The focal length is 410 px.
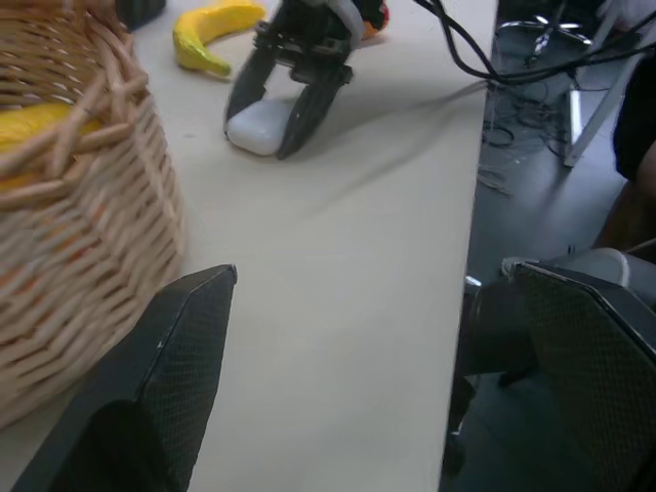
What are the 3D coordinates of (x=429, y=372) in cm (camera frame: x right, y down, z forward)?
(4.8, 5.9, 19.2)

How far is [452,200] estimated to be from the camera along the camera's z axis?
0.900 ft

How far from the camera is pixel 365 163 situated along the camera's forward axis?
0.293m

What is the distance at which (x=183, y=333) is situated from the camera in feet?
0.227

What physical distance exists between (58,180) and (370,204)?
0.609 ft

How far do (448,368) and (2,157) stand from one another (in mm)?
186

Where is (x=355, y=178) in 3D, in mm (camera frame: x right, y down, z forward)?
(19, -48, 281)

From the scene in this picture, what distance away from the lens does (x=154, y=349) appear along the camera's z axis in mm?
62

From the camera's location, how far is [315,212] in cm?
25.6

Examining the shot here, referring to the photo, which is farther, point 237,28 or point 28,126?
point 237,28

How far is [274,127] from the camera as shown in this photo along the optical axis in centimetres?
28.1

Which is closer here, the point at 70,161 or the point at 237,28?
the point at 70,161

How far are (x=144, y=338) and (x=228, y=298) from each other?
3.2 cm

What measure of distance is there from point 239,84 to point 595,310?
0.278m

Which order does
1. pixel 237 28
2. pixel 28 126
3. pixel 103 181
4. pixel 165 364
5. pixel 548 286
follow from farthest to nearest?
pixel 237 28
pixel 28 126
pixel 103 181
pixel 548 286
pixel 165 364

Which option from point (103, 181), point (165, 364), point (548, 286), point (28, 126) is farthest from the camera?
point (28, 126)

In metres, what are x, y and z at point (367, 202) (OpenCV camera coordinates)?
(0.026, -0.030, 0.266)

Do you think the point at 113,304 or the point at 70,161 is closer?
the point at 70,161

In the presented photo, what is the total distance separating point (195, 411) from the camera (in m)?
0.071

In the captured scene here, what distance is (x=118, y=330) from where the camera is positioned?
0.166 m

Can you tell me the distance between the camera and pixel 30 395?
14.4cm

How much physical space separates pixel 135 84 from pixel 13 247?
66 millimetres

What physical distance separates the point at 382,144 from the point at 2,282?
25.4cm
